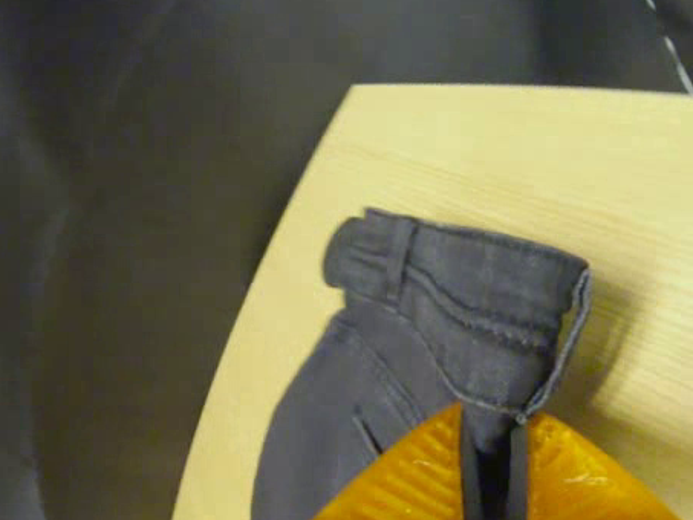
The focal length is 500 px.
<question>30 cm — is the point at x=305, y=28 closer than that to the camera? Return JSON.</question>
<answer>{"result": false}</answer>
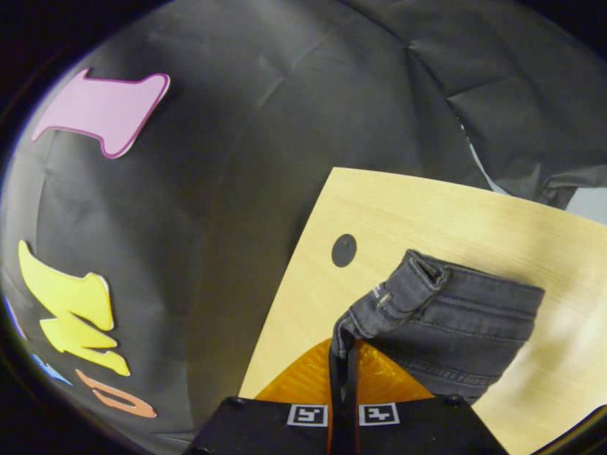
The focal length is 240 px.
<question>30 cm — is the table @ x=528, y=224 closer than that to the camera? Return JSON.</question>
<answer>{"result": true}</answer>
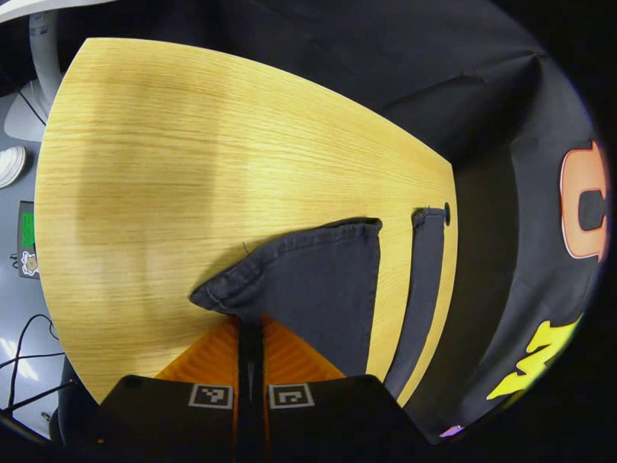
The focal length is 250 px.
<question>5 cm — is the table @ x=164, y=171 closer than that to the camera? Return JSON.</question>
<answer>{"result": false}</answer>
